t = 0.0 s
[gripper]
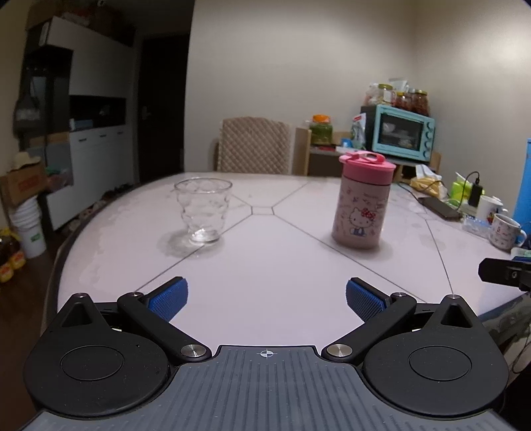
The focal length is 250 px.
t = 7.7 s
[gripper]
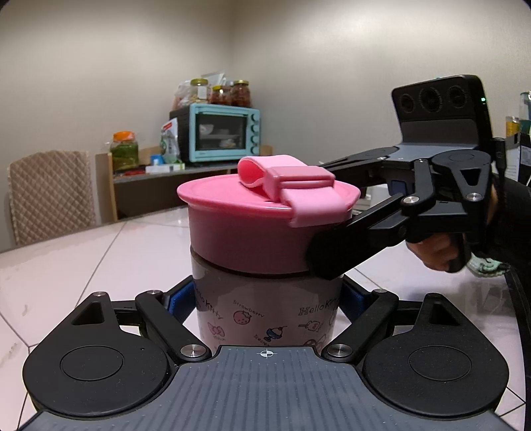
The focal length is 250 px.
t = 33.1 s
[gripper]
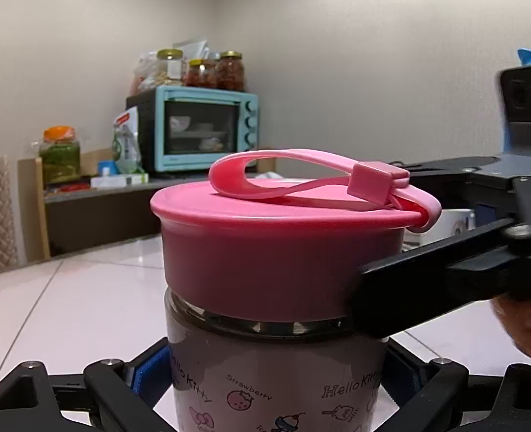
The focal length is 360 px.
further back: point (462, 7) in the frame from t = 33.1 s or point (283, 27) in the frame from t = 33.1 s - point (283, 27) in the frame from t = 33.1 s
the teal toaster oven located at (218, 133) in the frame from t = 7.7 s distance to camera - 1.23 m
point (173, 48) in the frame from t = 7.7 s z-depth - 1.14 m
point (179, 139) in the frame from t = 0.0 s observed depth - 2.87 m
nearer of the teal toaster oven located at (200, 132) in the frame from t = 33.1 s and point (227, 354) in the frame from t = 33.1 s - point (227, 354) in the frame from t = 33.1 s
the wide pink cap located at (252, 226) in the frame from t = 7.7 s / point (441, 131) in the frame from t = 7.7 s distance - 0.16 m
